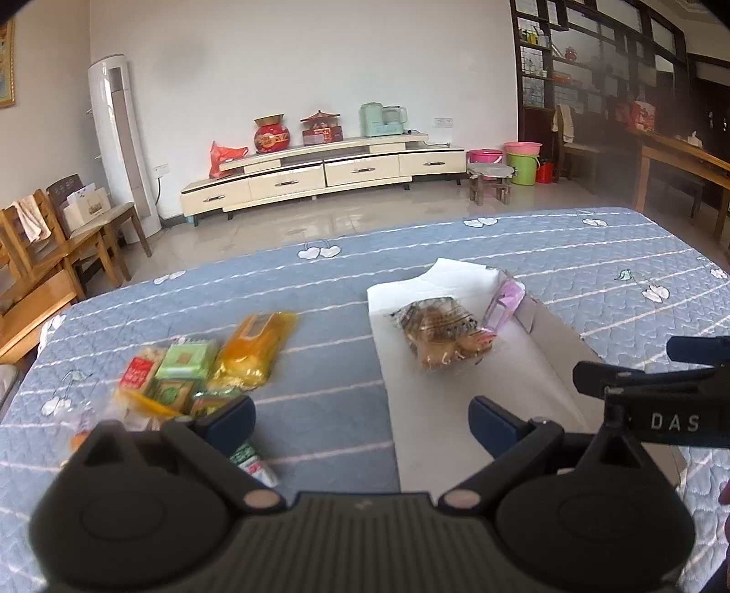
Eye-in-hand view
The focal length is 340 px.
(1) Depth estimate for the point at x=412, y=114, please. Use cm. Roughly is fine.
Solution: ~237 cm
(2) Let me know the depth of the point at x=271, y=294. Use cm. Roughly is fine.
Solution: ~45 cm
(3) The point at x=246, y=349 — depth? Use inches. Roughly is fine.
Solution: ~12 in
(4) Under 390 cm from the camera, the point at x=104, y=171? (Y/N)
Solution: Y
